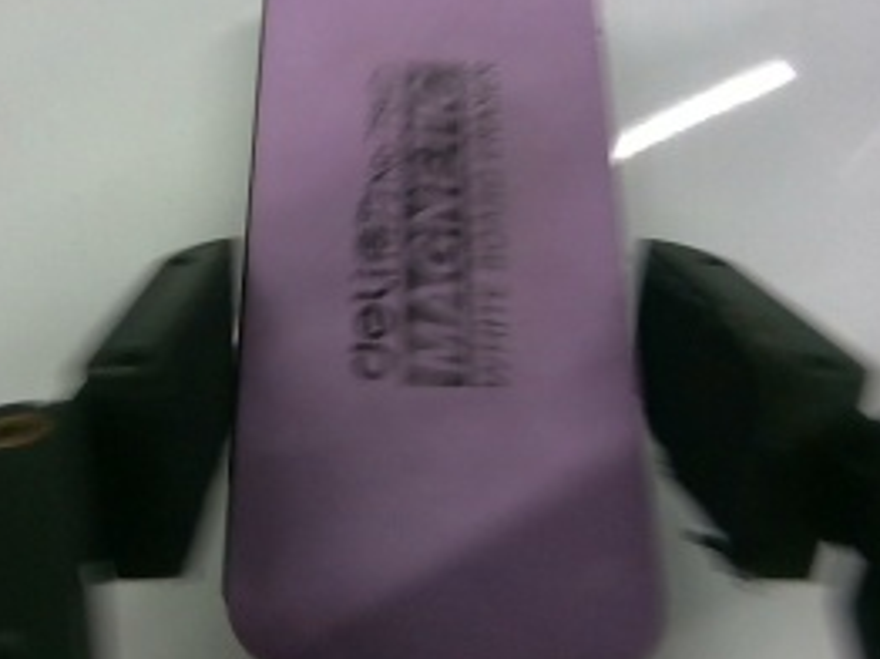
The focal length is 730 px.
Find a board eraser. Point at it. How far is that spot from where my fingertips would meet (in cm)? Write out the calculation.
Where the fingertips would meet: pixel (435, 311), depth ≈ 11.2 cm
Board eraser: pixel (441, 546), depth ≈ 7.5 cm
Ahead = object depth − fingertip depth = 7.5 − 11.2 = -3.7 cm
Right of the fingertips ≈ -0.3 cm
Down from the fingertips ≈ 2.2 cm
Total distance = √(ahead² + right² + down²) = √((-3.7)² + (-0.3)² + 2.2²) = 4.3 cm
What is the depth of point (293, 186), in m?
0.09
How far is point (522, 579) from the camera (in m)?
0.07
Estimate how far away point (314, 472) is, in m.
0.08
